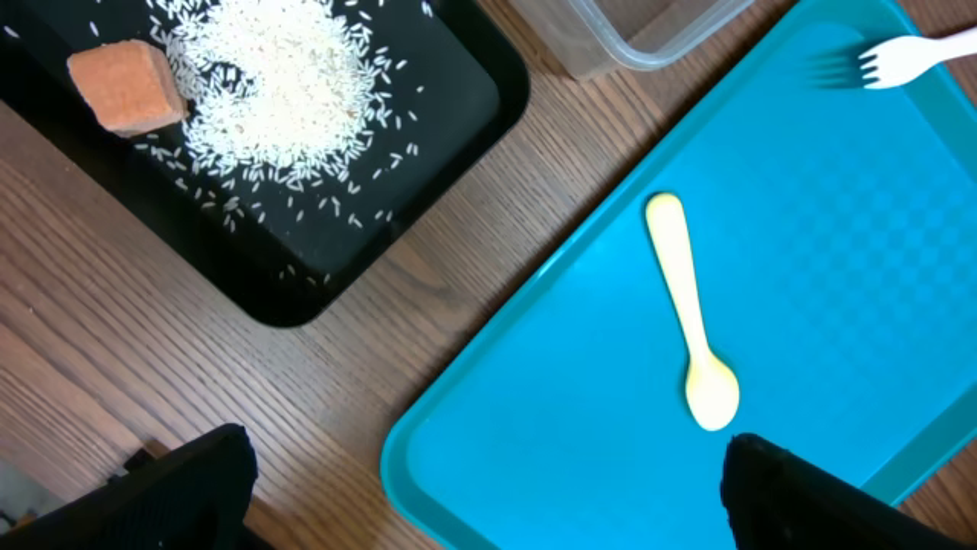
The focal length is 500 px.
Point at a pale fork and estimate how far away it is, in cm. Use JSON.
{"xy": [904, 55], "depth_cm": 27.1}
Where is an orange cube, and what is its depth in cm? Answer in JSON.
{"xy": [119, 71], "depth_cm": 23.3}
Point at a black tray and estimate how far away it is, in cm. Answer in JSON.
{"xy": [466, 66], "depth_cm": 27.1}
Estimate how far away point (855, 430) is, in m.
0.34
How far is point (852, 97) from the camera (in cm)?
29.4
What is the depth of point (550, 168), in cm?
28.8
